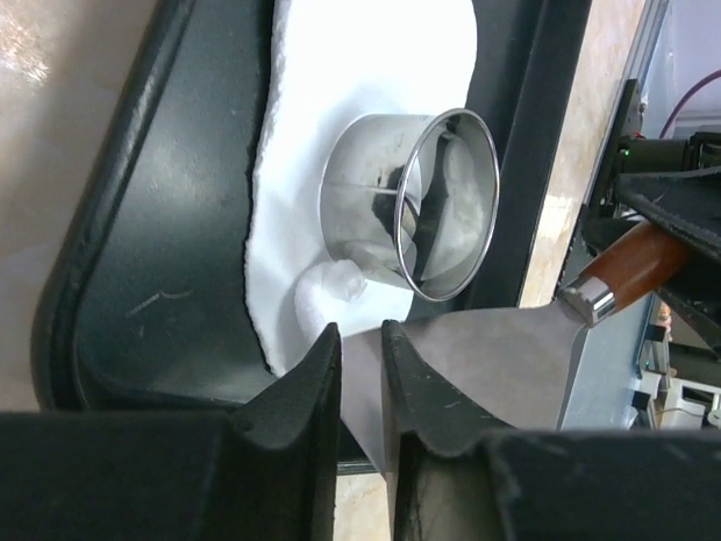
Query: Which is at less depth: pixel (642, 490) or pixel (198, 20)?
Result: pixel (642, 490)
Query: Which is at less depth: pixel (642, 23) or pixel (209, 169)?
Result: pixel (209, 169)
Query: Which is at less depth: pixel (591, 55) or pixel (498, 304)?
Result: pixel (498, 304)
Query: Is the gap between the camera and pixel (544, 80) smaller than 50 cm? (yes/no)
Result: yes
